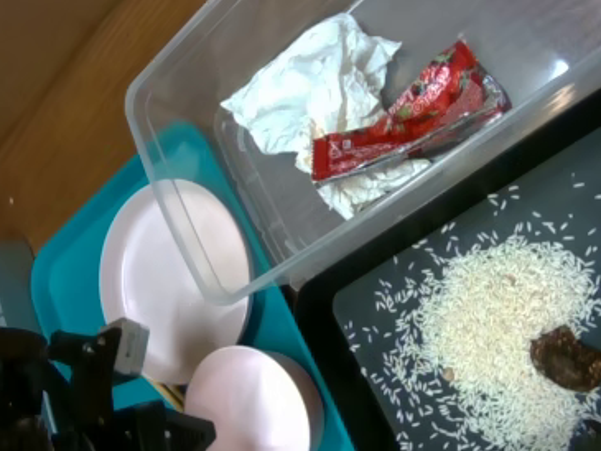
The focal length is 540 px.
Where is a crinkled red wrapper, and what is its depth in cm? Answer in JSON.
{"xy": [455, 94], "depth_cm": 35.1}
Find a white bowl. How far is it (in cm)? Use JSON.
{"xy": [262, 404], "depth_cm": 44.6}
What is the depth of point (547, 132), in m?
0.331
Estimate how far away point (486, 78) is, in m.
0.343
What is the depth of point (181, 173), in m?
0.418
